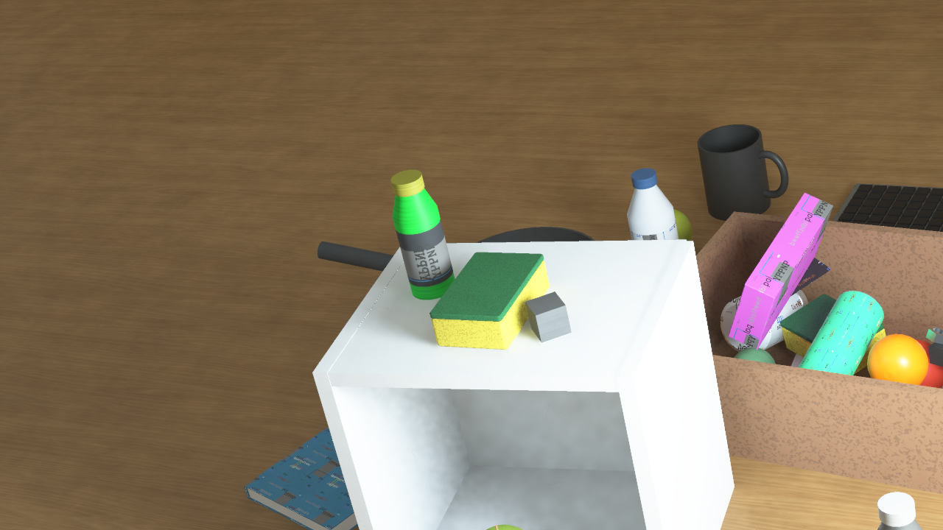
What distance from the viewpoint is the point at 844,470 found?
180.8cm

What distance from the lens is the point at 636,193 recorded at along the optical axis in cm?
212.3

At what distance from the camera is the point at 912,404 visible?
171.8 centimetres

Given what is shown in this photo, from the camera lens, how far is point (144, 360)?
2.33m

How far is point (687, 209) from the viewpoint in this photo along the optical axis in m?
2.38

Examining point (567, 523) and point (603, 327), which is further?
point (567, 523)

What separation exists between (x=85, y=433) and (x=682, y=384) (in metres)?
0.87

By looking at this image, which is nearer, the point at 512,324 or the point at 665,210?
the point at 512,324

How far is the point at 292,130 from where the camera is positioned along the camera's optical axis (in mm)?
2888

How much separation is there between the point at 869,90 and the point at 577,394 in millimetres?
959

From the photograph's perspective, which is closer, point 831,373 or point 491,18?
point 831,373

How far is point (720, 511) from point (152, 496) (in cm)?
67.3

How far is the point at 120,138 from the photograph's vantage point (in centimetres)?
301.5

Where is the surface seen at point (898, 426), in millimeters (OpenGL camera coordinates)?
(421, -159, -1741)

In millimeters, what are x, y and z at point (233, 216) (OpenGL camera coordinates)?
(-358, 74, -2654)

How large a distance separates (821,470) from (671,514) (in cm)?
27.4

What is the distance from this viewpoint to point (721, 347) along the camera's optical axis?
81.21 inches
